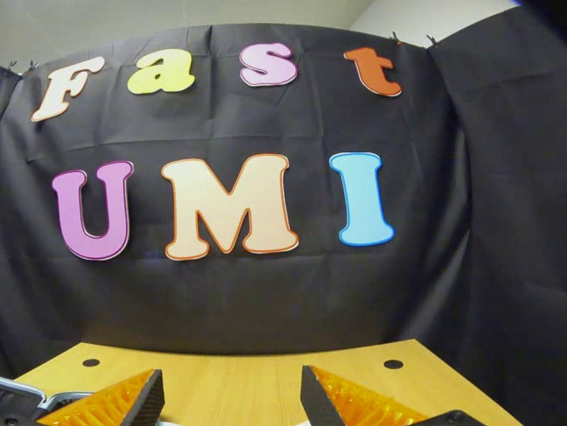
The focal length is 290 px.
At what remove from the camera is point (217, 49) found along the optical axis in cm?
88.5

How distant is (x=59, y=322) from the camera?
2.084ft

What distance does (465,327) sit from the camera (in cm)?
82.8

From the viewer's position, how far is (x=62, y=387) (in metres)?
0.39

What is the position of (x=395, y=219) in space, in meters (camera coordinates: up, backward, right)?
(-0.012, -0.838, 0.355)

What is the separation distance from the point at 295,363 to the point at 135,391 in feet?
2.40

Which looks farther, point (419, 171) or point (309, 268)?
point (419, 171)

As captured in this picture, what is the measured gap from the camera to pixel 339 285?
30.72 inches

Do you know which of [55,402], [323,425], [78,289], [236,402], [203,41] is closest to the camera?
[323,425]

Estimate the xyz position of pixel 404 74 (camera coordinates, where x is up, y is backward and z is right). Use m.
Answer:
(0.683, -0.985, 0.540)

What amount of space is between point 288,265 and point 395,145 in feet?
1.94

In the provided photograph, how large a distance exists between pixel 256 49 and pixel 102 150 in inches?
27.70

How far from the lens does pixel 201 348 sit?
0.72m

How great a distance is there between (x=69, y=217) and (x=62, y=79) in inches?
27.92

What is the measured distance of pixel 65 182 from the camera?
683mm

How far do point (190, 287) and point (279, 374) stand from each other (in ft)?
1.22

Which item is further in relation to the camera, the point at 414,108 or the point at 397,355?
the point at 414,108

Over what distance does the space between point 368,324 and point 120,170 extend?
0.93 meters

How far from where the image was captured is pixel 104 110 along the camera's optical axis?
0.75 m

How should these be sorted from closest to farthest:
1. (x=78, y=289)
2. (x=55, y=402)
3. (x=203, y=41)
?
1. (x=55, y=402)
2. (x=78, y=289)
3. (x=203, y=41)

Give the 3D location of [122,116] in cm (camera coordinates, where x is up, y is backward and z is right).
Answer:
(38.1, -76.0, -50.1)

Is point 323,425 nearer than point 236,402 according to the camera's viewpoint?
Yes

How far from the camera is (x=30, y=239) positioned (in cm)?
64.1
